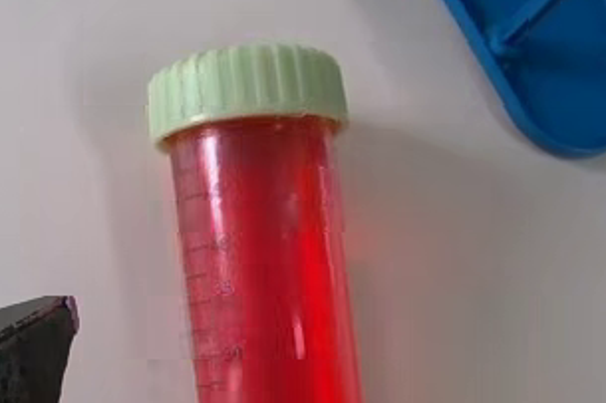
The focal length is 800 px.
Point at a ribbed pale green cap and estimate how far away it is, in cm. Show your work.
Position in the image: (245, 80)
Opposite edges: (150, 100), (342, 79)
Size in pixels = √((342 − 150)² + (100 − 79)²) = 193 px
True size ≈ 3.3 cm
Depth = focal length × true size / size in pixels = 800 × 3.3 / 193 = 13.7 cm
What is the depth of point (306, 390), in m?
0.131
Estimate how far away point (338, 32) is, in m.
0.164
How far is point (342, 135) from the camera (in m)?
0.162
